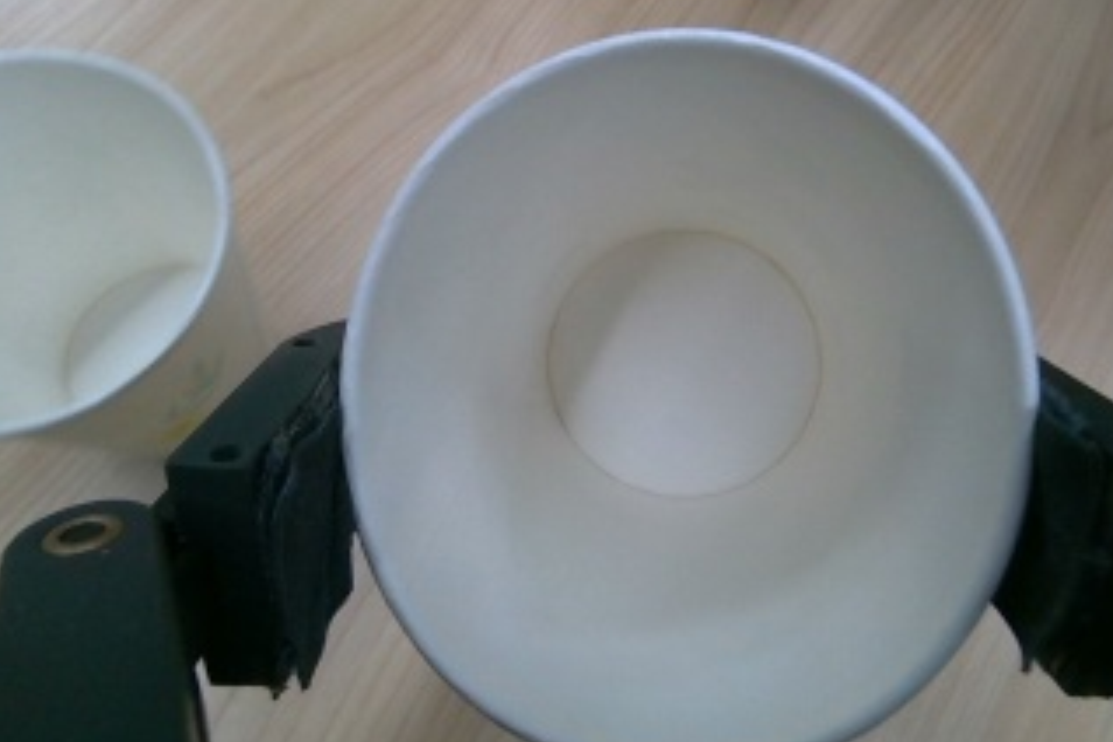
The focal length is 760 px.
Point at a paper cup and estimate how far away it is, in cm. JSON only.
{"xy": [687, 400], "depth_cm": 13.8}
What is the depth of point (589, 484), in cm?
13.1
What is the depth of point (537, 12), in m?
0.253
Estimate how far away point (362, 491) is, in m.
0.082
